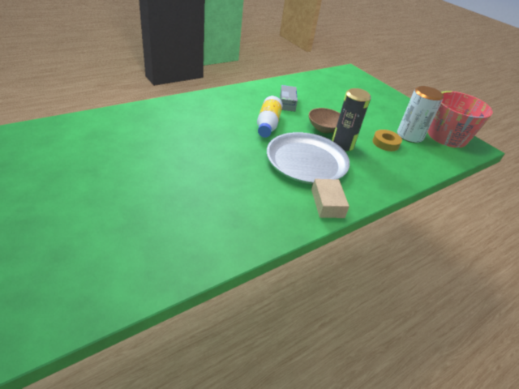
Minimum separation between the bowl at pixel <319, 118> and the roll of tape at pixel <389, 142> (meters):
0.075
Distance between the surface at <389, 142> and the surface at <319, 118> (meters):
0.178
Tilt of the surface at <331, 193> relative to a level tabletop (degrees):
0
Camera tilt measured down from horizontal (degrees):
41
